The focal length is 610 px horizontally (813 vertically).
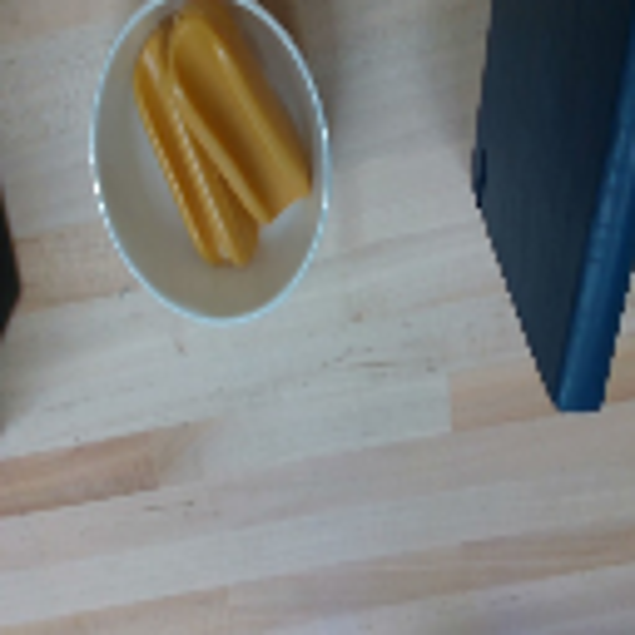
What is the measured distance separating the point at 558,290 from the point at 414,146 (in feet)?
0.468

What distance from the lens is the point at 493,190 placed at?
299mm

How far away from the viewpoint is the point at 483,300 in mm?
367

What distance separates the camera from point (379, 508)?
0.417 m

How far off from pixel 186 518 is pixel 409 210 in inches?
8.53

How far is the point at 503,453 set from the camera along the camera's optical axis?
40.2cm

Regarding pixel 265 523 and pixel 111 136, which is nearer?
pixel 111 136

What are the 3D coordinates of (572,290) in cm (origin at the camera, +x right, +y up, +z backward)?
(8.3, 0.6, -20.1)

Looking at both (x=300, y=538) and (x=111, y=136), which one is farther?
(x=300, y=538)

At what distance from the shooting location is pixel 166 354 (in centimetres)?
37.8

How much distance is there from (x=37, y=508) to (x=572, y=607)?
381 millimetres

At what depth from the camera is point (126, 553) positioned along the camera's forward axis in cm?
43.0

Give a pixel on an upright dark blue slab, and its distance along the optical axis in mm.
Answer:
(568,176), 211 mm

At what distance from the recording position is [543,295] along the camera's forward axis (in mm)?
227

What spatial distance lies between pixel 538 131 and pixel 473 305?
0.136m

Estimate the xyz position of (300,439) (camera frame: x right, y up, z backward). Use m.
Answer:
(-0.012, -0.060, -0.398)

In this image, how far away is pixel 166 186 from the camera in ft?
1.117
